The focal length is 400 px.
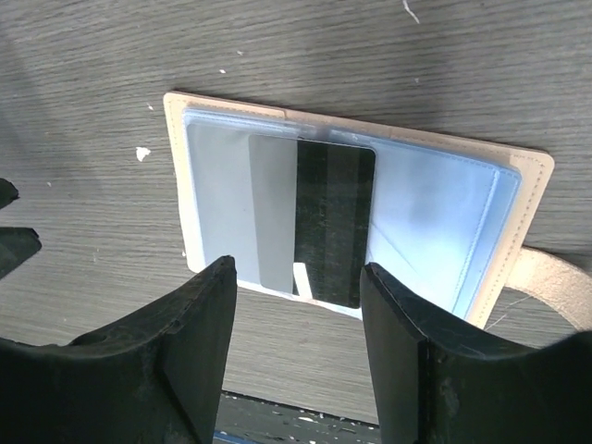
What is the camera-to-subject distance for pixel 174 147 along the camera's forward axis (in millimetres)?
191

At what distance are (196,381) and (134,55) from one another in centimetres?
14.9

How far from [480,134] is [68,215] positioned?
241 millimetres

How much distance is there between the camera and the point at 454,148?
14.9 centimetres

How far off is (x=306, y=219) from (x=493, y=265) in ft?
0.272

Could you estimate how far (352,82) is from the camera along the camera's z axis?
151mm

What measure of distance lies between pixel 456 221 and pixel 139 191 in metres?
0.165

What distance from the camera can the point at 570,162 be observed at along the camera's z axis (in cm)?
13.8

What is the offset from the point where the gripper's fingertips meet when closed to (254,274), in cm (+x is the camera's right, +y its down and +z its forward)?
(-2.2, 1.0, 6.3)

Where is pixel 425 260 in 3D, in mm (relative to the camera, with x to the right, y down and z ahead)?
(57, 17, 175)

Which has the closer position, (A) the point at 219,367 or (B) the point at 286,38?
(A) the point at 219,367

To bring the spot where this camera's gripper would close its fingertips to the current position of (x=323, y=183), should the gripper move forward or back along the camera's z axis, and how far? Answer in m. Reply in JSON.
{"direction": "forward", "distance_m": 0.021}

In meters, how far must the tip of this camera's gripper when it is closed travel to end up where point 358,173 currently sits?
0.047

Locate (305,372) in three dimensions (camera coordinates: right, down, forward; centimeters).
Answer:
(0.6, 9.7, 25.7)

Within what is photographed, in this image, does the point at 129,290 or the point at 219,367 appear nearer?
the point at 219,367

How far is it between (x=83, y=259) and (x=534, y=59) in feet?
0.919

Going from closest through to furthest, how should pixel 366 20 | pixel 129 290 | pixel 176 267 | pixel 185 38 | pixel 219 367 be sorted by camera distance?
pixel 219 367 < pixel 366 20 < pixel 185 38 < pixel 176 267 < pixel 129 290

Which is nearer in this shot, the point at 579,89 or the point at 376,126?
the point at 579,89

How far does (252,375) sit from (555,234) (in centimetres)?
21.0

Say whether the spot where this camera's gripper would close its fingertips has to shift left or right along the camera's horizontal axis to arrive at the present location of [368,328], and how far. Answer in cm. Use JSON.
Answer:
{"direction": "right", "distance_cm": 2.2}

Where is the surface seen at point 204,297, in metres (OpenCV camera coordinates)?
(-0.023, 0.019, 0.102)

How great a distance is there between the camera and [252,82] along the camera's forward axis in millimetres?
165

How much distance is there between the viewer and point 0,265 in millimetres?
191

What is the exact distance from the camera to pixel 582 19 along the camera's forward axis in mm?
117

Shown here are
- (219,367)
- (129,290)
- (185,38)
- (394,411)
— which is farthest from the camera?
(129,290)

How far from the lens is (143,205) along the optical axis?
0.227m

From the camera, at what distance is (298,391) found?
271mm
